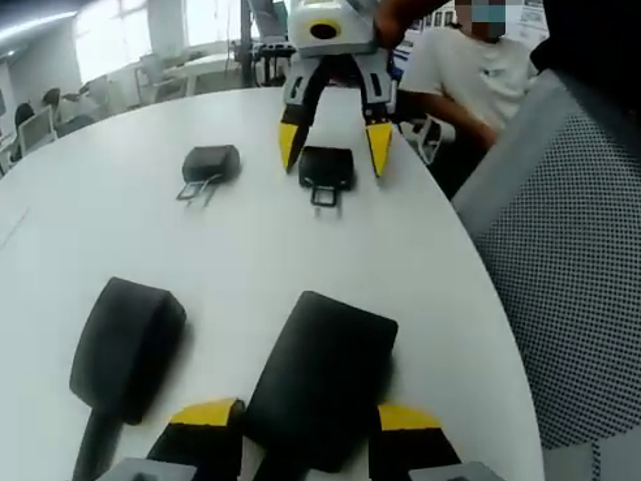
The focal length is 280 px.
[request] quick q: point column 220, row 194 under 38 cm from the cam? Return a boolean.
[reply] true
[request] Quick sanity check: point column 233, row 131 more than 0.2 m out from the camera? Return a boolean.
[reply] true
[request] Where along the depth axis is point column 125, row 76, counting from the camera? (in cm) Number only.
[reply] 277.1
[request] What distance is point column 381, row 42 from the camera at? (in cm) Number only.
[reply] 21.8
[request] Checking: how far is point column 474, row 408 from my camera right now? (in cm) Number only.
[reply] 11.3
